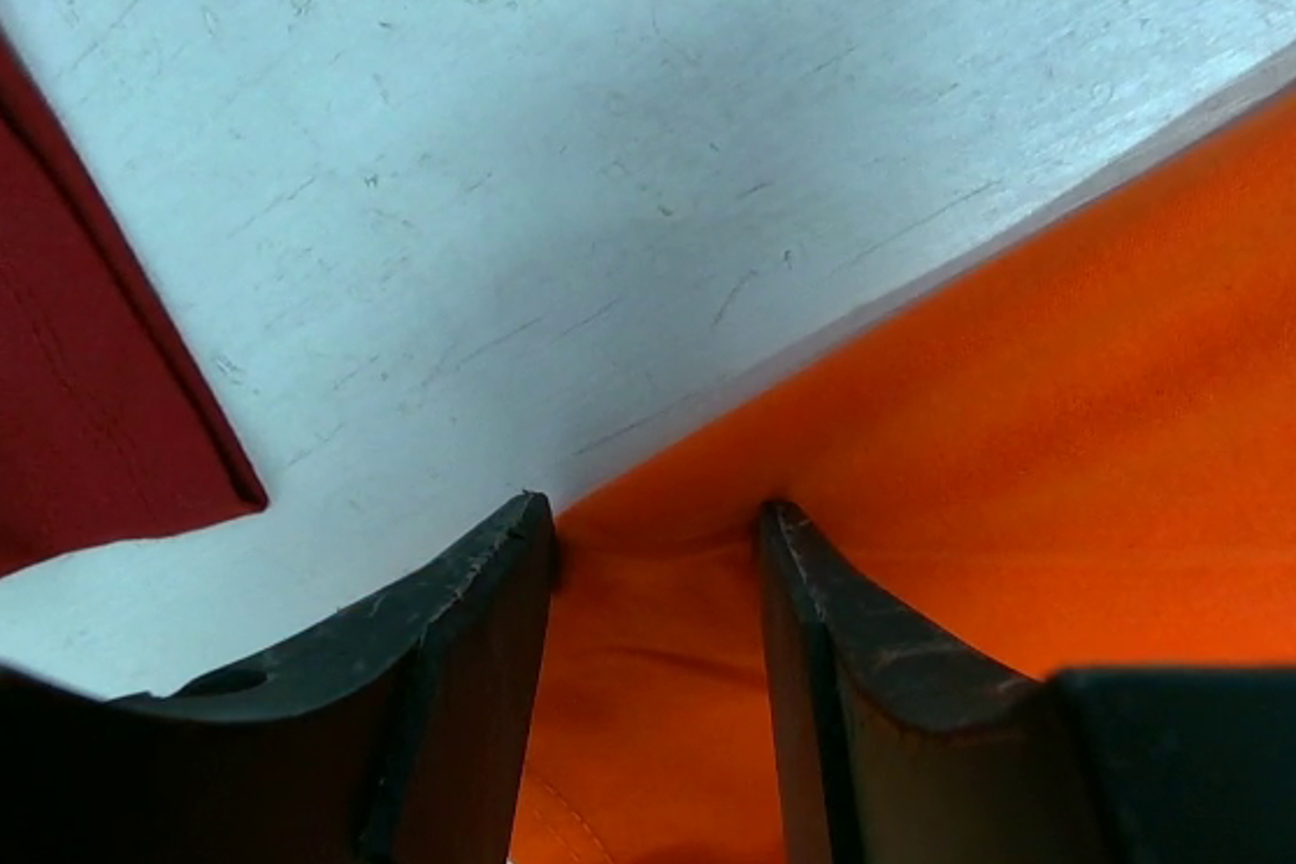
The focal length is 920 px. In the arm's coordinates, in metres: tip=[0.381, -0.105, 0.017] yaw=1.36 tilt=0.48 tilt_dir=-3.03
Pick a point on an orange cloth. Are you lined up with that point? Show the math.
Orange cloth: at (1153, 442)
Going straight down, the gripper lands at: (653, 513)
Error right in the picture ≈ 0.075 m
Error up in the picture ≈ 0.019 m
Picture right, in the arm's axes = (cos(yaw), sin(yaw)) = (cos(1.36), sin(1.36)) = (0.209, 0.978)
Picture up, in the arm's axes = (-sin(yaw), cos(yaw)) = (-0.978, 0.209)
Move = error right * picture right + error up * picture up = 0.075 * (0.209, 0.978) + 0.019 * (-0.978, 0.209) = (-0.003, 0.077) m
New position = tip + move = (0.381, -0.105) + (-0.003, 0.077) = (0.378, -0.028) m
Length of the move = sqrt((-0.003)^2 + 0.077^2) = 0.077 m
Lined up (within 0.02 m)? 0.077 >= 0.02, so no
